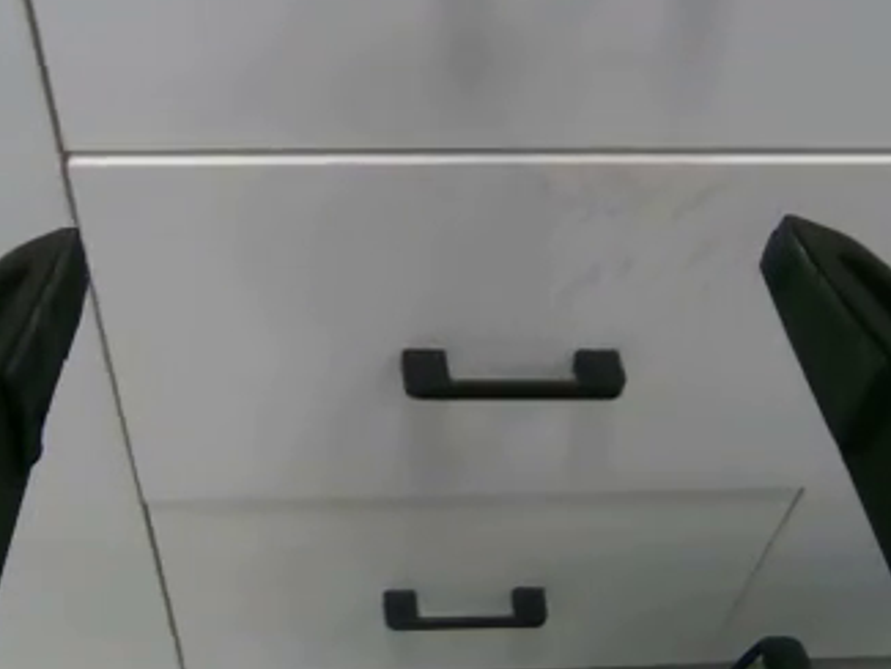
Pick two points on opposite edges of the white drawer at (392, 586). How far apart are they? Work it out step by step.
Physical size ≈ 35.5 cm
Edge pixels: (170, 592), (745, 578)
Apparent size = √((745 − 170)² + (592 − 578)²) = 575 px
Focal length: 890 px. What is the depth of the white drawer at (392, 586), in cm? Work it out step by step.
Depth = focal length × physical size / apparent size = 890 × 35.5 / 575 = 54.9 cm
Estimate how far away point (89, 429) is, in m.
0.429
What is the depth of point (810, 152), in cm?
35.0
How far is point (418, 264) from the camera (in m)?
0.373
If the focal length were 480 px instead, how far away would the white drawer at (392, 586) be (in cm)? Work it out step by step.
Depth = focal length × physical size / apparent size = 480 × 35.5 / 575 = 29.6 cm
